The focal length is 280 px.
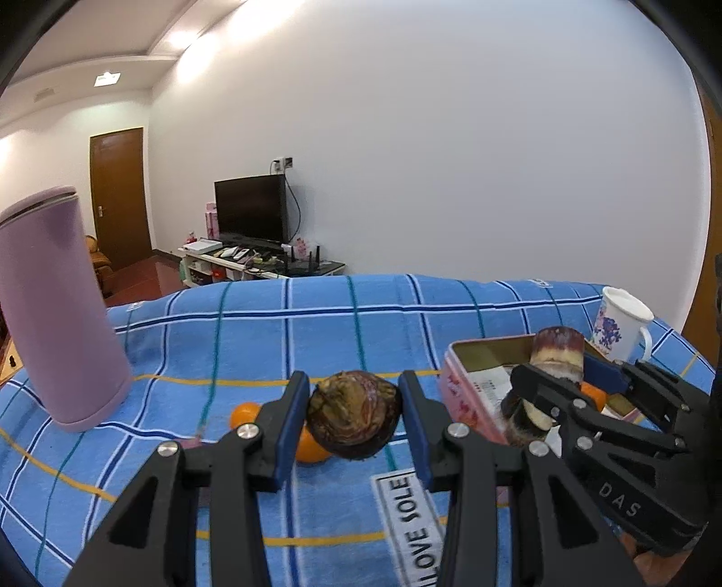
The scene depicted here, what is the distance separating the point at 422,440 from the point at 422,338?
0.24m

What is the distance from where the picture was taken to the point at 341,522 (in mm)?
142

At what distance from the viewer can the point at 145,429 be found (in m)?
0.18

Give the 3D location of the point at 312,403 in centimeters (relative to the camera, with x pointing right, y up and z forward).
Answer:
(-1.6, -3.8, 10.6)

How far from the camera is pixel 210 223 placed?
6.878 ft

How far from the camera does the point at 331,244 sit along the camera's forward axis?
1.65 metres

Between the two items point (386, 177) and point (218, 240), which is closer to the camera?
point (386, 177)

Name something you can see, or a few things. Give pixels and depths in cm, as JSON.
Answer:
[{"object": "white label", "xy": [413, 528], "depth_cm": 13.5}, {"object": "dark brown mangosteen-like fruit", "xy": [354, 413], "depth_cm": 10.0}]

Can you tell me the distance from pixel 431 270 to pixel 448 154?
597 mm

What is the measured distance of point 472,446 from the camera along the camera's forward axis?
0.220 feet

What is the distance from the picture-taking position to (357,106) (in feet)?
3.99

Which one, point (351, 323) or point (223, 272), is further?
point (223, 272)

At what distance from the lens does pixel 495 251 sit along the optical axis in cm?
115.9

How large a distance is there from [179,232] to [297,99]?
2.29 meters

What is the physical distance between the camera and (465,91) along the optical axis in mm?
910

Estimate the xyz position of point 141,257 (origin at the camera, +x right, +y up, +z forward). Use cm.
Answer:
(-323.4, 79.6, 325.7)

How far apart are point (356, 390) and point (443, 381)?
17.4 centimetres

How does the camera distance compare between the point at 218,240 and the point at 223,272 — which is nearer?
the point at 223,272
